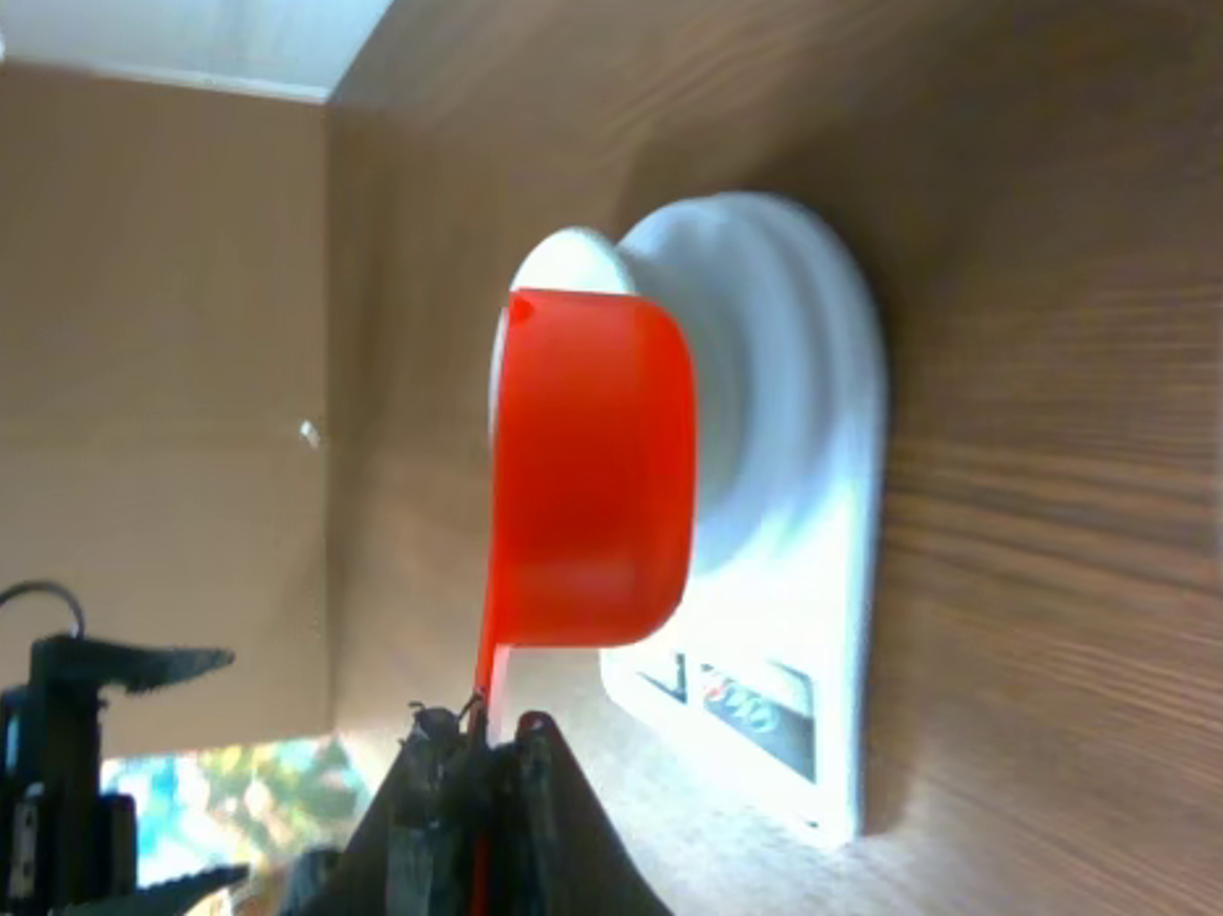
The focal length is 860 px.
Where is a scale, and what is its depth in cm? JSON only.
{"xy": [738, 681], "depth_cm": 31.8}
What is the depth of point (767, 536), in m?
0.283
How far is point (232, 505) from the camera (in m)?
1.073
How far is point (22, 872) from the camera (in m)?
0.366
